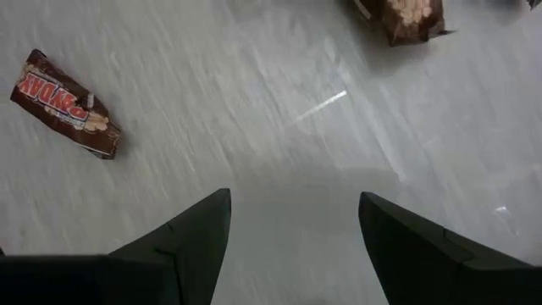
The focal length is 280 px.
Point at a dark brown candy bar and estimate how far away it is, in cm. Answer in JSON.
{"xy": [47, 93], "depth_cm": 17.0}
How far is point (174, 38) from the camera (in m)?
0.187
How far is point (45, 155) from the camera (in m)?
0.199
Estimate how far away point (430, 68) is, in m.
0.165
